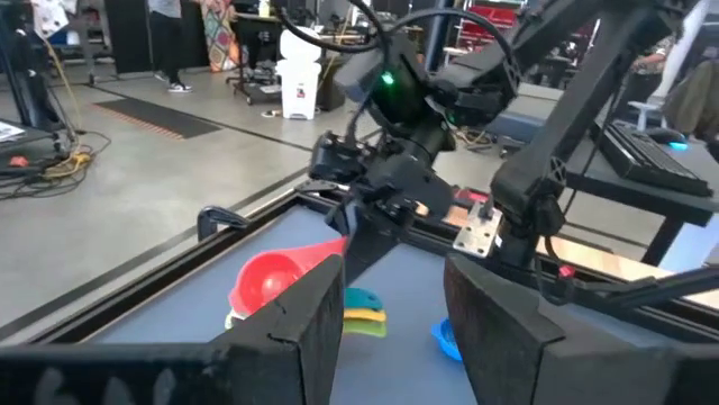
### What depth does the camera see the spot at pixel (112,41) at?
4.58 m

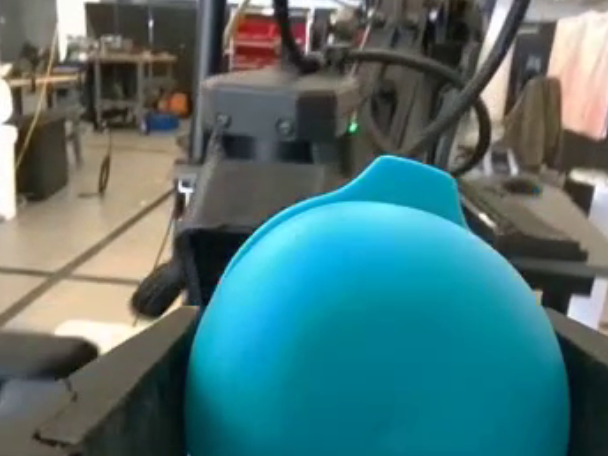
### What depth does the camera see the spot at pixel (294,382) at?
0.07 m

